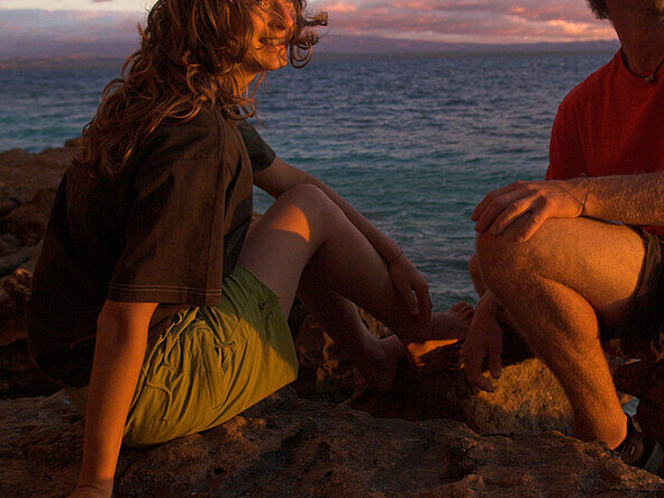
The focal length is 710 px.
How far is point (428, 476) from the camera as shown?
2049mm

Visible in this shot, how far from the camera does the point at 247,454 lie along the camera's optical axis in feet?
7.21

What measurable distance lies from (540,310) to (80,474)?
4.53 ft

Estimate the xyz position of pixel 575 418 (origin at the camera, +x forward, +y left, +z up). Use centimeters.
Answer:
(230, -81, -56)

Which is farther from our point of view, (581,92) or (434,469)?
(581,92)

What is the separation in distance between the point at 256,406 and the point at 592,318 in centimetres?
122

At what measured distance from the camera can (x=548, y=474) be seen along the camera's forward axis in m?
1.91

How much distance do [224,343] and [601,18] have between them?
7.76 ft

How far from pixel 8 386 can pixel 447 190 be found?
26.0ft

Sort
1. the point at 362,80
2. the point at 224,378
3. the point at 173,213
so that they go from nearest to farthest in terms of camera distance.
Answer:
the point at 173,213, the point at 224,378, the point at 362,80

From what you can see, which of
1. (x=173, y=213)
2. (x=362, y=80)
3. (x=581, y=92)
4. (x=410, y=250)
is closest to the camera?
(x=173, y=213)

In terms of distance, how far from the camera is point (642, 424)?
2582 mm

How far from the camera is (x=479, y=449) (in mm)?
2129

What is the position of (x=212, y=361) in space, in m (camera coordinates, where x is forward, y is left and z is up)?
(2.18, 0.34, -0.32)

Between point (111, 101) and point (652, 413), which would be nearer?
point (111, 101)

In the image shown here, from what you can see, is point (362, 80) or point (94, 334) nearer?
point (94, 334)

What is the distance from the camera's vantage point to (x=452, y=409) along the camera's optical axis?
2783 mm

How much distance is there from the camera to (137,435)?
217 cm

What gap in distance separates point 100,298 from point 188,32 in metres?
0.80

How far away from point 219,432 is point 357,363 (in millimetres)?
811

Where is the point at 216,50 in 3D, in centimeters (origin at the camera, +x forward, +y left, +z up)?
(210, 33, 59)

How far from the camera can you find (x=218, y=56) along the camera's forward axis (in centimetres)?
210

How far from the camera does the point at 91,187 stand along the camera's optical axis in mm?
1996
